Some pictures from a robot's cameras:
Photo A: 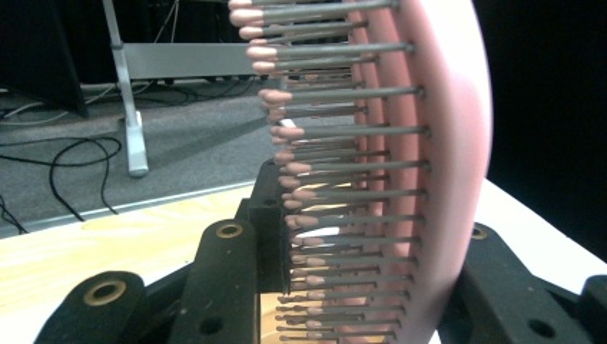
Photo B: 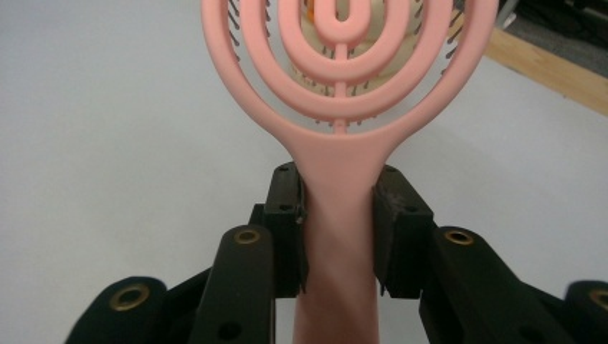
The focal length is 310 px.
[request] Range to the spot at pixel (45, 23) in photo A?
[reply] 1.100m
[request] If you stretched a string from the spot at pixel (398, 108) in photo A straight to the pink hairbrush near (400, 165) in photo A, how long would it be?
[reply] 0.011m
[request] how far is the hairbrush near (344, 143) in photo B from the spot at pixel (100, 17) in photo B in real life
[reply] 0.337m
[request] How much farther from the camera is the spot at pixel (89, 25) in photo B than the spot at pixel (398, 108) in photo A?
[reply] 0.232m
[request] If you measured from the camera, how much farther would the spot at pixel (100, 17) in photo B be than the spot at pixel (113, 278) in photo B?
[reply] 0.123m
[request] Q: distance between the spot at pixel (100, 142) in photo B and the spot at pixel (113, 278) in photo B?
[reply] 0.102m
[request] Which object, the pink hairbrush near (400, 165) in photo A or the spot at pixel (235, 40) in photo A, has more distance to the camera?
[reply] The spot at pixel (235, 40) in photo A
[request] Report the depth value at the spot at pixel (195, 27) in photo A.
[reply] 1.546m
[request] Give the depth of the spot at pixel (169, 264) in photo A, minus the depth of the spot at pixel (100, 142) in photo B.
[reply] 0.057m
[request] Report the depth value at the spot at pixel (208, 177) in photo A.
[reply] 1.295m
